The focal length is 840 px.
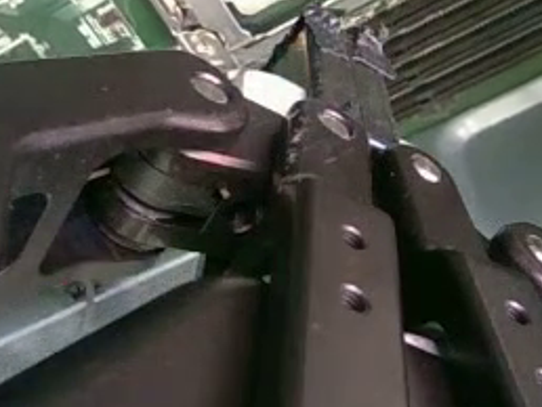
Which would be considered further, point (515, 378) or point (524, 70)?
point (524, 70)

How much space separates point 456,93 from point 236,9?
0.08 metres

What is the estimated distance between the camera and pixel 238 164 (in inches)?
4.38

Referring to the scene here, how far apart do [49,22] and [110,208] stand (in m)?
0.17

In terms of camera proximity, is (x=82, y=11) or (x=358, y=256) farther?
(x=82, y=11)

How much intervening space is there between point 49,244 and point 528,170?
187 millimetres

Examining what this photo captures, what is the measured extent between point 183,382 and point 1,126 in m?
0.03

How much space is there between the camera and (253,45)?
26.1cm

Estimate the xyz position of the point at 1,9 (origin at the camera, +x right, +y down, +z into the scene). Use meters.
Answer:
(-0.086, -0.062, 0.259)

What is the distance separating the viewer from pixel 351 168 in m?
0.12

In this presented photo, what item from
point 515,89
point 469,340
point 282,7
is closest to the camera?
point 469,340

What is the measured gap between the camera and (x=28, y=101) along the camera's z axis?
3.52 inches

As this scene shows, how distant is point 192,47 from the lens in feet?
0.86

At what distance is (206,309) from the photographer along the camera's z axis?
0.08 m

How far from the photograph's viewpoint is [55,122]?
89 millimetres

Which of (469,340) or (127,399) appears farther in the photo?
(469,340)

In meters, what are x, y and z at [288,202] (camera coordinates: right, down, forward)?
(0.002, 0.000, 0.098)

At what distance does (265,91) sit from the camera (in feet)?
0.44

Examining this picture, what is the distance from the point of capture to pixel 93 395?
6.9 cm

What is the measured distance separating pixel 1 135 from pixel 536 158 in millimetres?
204

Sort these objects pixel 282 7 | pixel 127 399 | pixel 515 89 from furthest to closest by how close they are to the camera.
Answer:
pixel 515 89
pixel 282 7
pixel 127 399

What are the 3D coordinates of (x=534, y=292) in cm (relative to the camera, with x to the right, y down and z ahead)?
(3.1, 1.0, 10.0)

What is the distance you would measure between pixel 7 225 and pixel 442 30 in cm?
21.0
